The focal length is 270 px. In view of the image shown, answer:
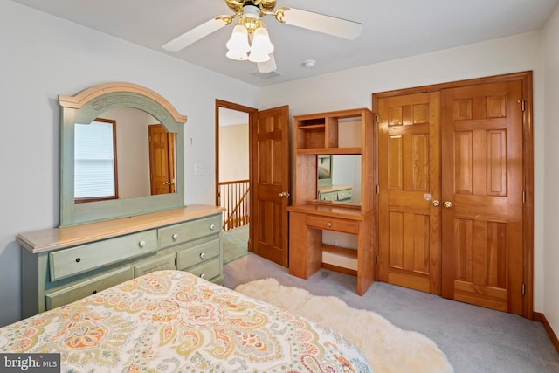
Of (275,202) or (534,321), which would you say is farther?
(275,202)

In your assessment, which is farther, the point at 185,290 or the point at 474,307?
the point at 474,307

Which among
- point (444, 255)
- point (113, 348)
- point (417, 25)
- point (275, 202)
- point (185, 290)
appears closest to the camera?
point (113, 348)

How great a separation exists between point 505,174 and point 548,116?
544 millimetres

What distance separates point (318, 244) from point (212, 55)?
2.53 m

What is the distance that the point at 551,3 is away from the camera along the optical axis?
190cm

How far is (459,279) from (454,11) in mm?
2379

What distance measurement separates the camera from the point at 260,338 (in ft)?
3.23

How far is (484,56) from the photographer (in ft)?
8.27

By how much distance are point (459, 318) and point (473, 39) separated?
8.29 feet

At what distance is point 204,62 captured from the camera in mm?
3021

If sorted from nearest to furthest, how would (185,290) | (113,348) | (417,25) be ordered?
(113,348)
(185,290)
(417,25)

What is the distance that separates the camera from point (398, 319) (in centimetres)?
234

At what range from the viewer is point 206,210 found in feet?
9.02

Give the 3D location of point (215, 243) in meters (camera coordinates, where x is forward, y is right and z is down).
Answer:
(2.77, -0.66, 0.59)

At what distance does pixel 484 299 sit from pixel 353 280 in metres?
1.24

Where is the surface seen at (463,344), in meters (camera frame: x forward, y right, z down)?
(2.02, 1.38, 1.19)

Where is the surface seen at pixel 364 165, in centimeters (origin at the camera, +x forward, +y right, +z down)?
(286, 91, -22)

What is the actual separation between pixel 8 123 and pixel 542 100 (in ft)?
13.7

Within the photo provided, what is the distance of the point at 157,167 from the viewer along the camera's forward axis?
2.76 m

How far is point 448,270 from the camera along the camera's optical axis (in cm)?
272

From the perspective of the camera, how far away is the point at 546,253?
2250mm

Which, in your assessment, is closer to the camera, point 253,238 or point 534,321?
point 534,321
